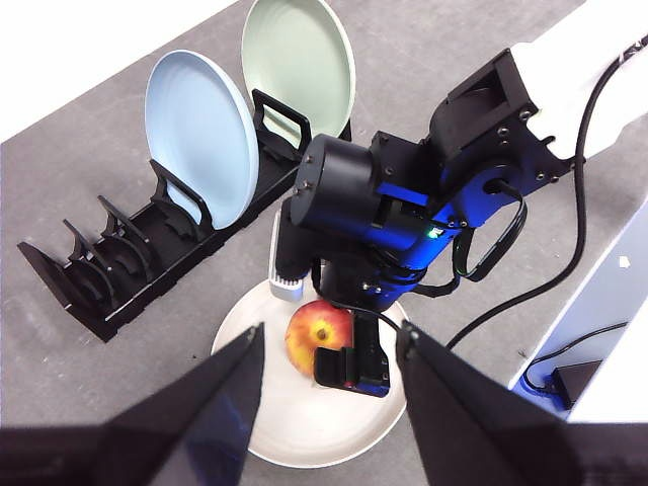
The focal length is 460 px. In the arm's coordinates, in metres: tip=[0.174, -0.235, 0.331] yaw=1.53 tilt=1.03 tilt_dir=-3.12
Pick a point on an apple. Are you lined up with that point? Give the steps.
Apple: at (316, 336)
Spot straight below the gripper: below the image
Error right in the image ~ -0.042 m
Error up in the image ~ 0.135 m
Image right, in the arm's axes = (cos(yaw), sin(yaw)) = (cos(1.53), sin(1.53)) = (0.041, 0.999)
Image up, in the arm's axes = (-sin(yaw), cos(yaw)) = (-0.999, 0.041)
Move = error right * image right + error up * image up = -0.042 * (0.041, 0.999) + 0.135 * (-0.999, 0.041) = (-0.137, -0.036) m
Target = tip + move = (0.174, -0.235) + (-0.137, -0.036) = (0.037, -0.271) m
Distance to move = sqrt((-0.137)**2 + (-0.036)**2) = 0.142 m
Lined up (within 0.02 m)? 0.142 >= 0.02, so no
